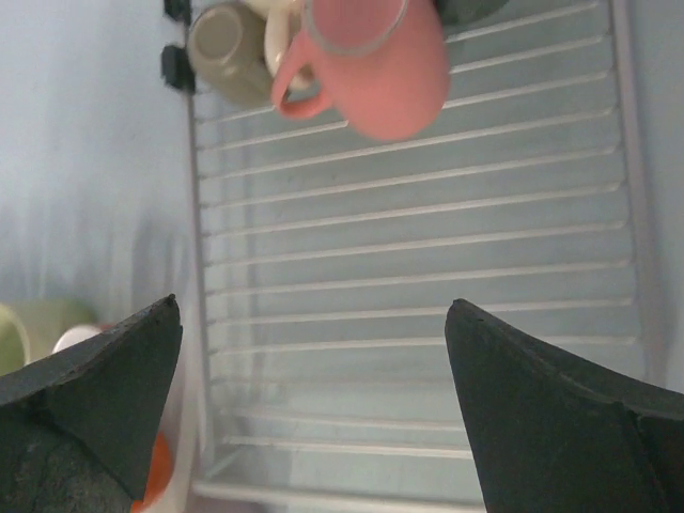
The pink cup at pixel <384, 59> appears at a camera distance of twenty-four centimetres.
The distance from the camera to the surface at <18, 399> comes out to seven centimetres.
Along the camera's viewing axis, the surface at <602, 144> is thirty-three centimetres out.
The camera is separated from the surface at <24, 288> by forty-nine centimetres.
